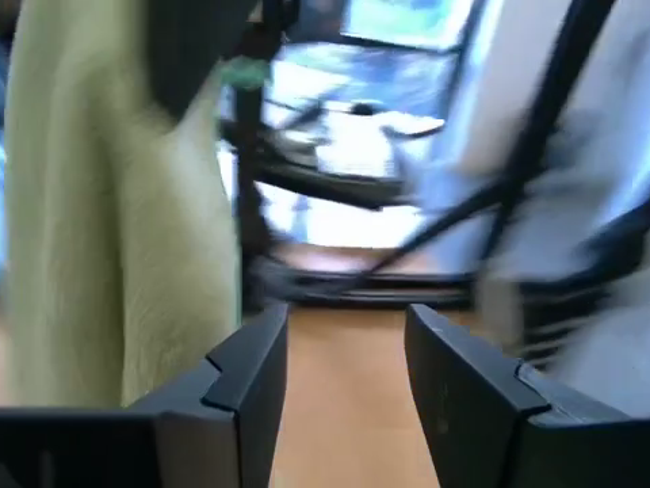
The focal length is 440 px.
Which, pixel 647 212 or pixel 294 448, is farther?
pixel 647 212

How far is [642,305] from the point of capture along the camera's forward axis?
70.8cm

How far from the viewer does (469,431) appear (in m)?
0.072

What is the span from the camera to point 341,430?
501 mm

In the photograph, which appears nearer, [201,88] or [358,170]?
[201,88]

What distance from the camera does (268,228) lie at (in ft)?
1.984

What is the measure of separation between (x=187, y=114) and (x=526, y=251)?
689 mm

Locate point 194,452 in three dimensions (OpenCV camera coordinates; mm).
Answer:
(-13, 21, 43)

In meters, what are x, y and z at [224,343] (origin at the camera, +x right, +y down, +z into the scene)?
(-0.018, 0.018, 0.079)

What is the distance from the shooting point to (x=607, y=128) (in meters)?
0.575

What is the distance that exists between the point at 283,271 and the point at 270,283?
1.47 inches

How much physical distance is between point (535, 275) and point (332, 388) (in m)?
0.408

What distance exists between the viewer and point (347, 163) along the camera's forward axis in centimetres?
92.1

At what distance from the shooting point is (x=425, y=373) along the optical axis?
0.296 ft

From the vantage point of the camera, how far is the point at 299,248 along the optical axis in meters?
0.786

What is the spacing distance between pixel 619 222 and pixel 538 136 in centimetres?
21.6

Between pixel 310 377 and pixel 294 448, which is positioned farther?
pixel 310 377
